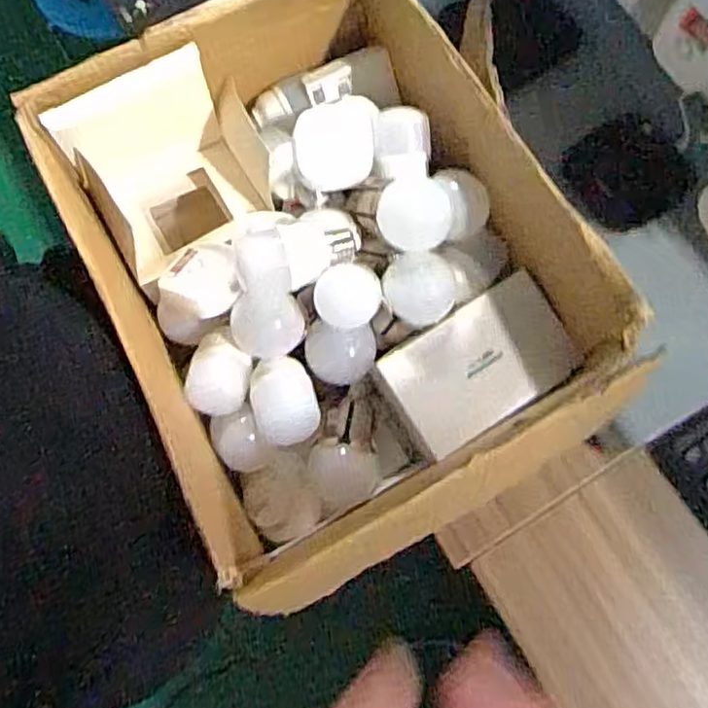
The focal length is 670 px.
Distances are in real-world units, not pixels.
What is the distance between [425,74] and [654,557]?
475 mm

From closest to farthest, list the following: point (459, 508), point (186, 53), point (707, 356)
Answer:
1. point (186, 53)
2. point (459, 508)
3. point (707, 356)

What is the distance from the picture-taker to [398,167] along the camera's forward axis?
52.5 cm

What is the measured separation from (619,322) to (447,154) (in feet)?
0.655

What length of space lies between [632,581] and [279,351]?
0.380 metres

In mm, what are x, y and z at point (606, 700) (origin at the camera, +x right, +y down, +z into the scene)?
(209, 284, 595)

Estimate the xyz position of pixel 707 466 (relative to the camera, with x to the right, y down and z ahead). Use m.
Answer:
(0.323, 0.100, 0.631)

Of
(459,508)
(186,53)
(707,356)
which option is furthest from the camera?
(707,356)

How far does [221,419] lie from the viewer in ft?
1.849

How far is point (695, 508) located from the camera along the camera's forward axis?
621 mm

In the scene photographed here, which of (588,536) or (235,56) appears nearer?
(235,56)

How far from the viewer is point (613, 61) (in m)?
0.658

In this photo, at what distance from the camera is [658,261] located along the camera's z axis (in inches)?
24.60

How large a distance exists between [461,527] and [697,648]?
22.4cm

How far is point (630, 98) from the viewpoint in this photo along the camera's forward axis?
65.2 cm

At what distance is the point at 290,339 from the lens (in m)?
0.534

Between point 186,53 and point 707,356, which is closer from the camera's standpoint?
point 186,53

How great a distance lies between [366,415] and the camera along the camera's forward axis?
22.65 inches

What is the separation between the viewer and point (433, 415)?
1.781 ft

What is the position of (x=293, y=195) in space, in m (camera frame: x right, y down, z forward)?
(-0.053, -0.137, 0.564)

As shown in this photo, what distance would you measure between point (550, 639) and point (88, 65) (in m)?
0.615

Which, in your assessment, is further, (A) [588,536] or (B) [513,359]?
(A) [588,536]

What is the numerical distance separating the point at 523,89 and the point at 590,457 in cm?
37.9
